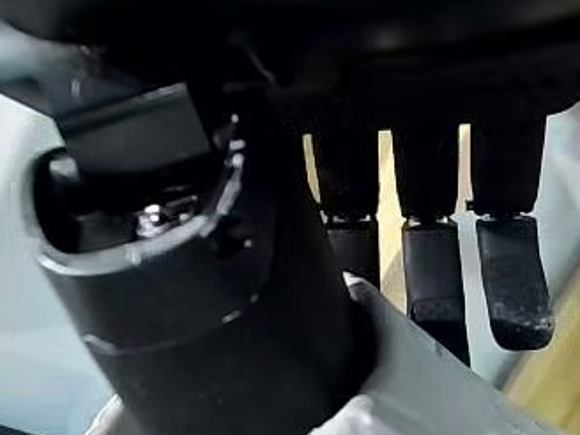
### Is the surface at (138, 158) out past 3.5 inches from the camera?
nope

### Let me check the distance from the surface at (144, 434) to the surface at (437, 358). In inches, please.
1.6

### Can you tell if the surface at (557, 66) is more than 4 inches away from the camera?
nope

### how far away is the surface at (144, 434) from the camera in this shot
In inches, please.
2.7

